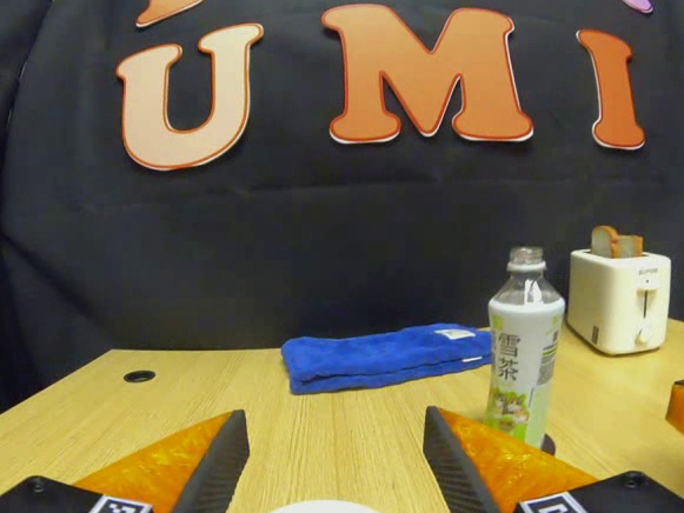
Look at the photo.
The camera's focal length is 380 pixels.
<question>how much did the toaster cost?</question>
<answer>can't tell from the photo</answer>
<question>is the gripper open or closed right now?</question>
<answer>it's open, with a wide gap between the two fingers.</answer>
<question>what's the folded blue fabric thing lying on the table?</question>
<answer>looks like a towel</answer>
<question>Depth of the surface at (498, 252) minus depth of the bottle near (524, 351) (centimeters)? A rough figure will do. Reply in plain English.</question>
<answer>Along the optical axis, the surface at (498, 252) is offset behind the bottle near (524, 351) by 40 cm.</answer>
